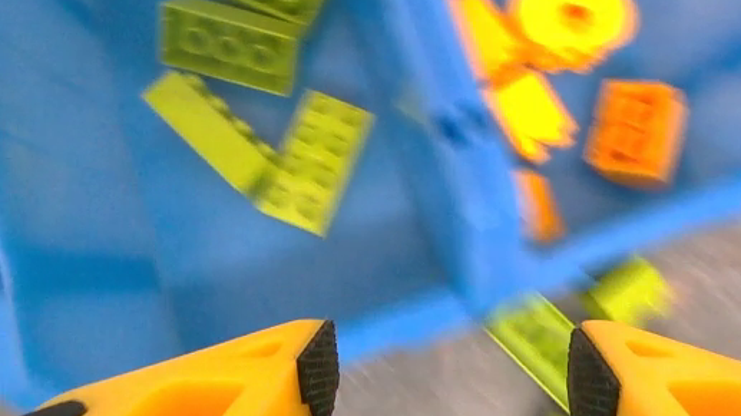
1. Taking the olive-green lego seen at (231, 43) as the fixed target, in which direction, right or left, must the orange brick seen at (639, 122) travel within the frame?
Options: left | right
left
2. Looking from the olive-green lego seen at (231, 43) in the image, is the orange brick seen at (639, 122) up or down?
Options: up | down
down
